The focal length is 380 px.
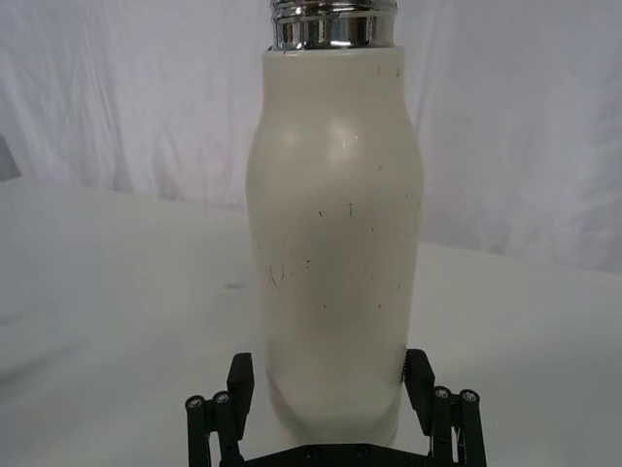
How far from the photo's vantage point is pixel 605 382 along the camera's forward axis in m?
0.257

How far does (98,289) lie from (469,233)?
42.9 centimetres

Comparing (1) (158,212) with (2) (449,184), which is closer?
(2) (449,184)

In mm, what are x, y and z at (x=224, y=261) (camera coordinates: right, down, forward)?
(-99, 24, 420)

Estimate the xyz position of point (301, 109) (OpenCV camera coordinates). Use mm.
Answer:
(-3, -36, 107)

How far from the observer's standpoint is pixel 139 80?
0.603 m

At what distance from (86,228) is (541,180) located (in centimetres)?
57.2

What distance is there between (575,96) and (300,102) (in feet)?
1.310

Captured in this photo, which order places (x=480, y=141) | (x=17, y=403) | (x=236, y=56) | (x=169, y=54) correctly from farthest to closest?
1. (x=169, y=54)
2. (x=236, y=56)
3. (x=480, y=141)
4. (x=17, y=403)

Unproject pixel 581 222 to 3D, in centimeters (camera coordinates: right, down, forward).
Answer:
(30.3, -2.0, 42.9)

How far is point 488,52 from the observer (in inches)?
15.57

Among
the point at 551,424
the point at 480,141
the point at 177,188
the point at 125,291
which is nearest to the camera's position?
the point at 551,424

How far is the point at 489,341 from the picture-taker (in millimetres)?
297

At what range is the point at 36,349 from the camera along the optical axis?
300 millimetres

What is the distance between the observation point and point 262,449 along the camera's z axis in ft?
0.723

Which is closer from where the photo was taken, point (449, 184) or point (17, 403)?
point (17, 403)

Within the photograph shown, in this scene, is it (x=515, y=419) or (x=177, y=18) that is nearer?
(x=515, y=419)

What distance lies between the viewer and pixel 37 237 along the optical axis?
0.489m

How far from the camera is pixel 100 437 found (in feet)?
0.751

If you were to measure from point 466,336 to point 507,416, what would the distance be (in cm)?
7.6

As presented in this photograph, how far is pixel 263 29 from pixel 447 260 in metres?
0.364

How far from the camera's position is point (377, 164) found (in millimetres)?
110
